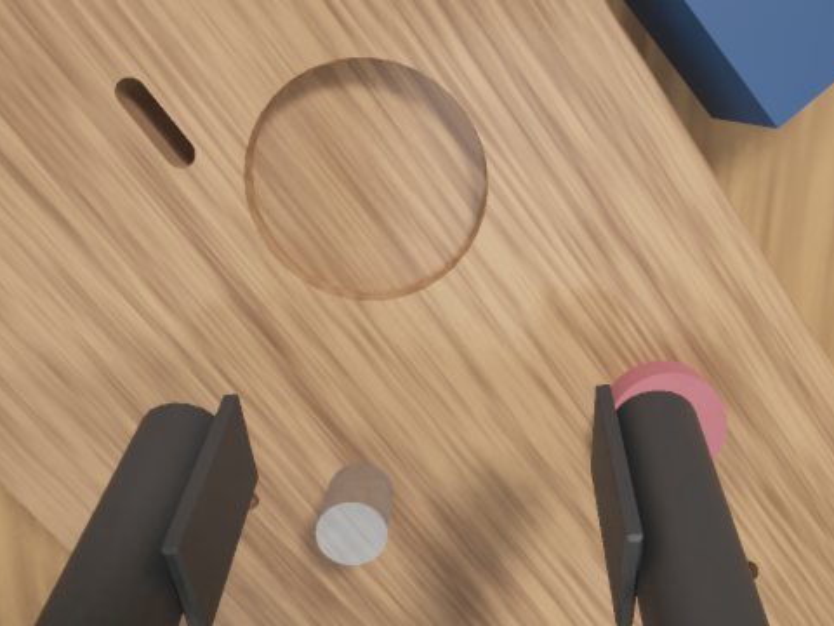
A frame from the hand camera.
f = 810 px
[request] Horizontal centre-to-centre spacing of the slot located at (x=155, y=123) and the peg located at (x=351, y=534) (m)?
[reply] 0.077
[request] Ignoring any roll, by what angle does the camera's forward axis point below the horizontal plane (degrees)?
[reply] 74
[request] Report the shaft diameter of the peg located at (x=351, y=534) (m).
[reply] 0.013
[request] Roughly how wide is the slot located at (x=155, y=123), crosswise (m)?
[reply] 0.005
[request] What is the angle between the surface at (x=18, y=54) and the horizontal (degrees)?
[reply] 0
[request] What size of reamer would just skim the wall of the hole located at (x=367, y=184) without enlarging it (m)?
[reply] 0.042
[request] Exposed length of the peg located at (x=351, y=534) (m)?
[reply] 0.015
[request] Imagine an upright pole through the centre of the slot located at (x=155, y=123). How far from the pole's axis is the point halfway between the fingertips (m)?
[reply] 0.060
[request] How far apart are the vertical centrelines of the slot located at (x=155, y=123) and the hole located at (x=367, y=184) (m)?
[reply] 0.036
